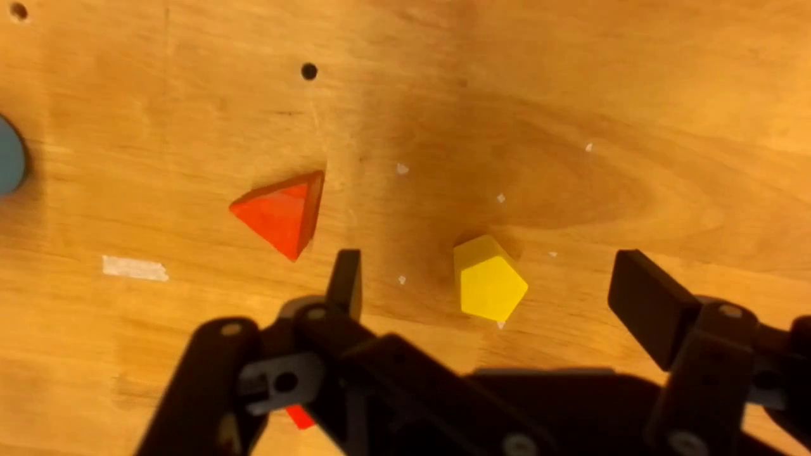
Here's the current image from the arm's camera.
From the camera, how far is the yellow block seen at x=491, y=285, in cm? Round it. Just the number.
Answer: 28
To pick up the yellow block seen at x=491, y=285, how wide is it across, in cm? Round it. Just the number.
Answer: 4
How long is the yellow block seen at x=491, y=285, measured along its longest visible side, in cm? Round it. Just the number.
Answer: 5
